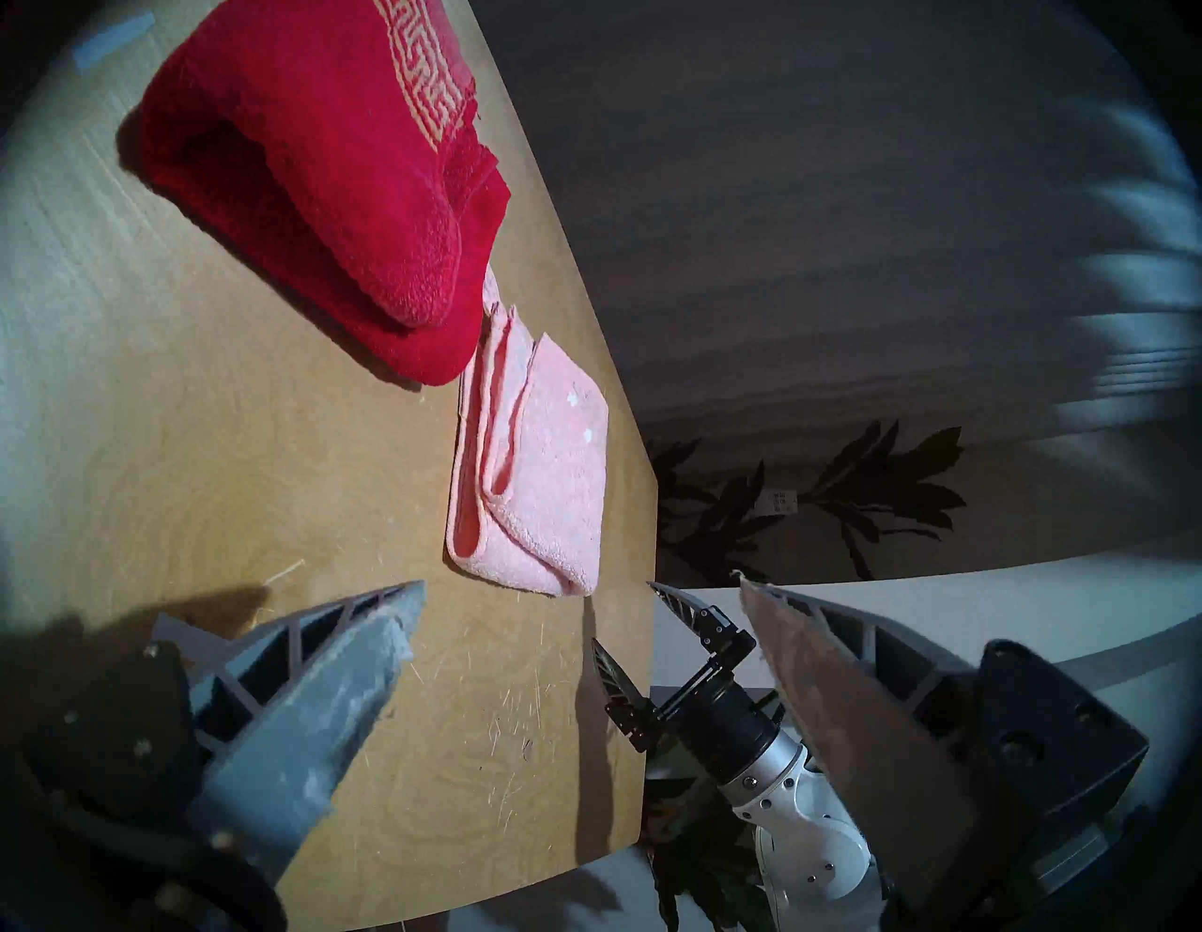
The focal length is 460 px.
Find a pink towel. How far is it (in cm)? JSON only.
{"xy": [546, 482], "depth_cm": 32.9}
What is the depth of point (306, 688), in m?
0.066
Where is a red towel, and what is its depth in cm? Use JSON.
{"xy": [324, 161], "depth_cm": 12.6}
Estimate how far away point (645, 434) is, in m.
1.554
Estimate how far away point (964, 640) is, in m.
0.749
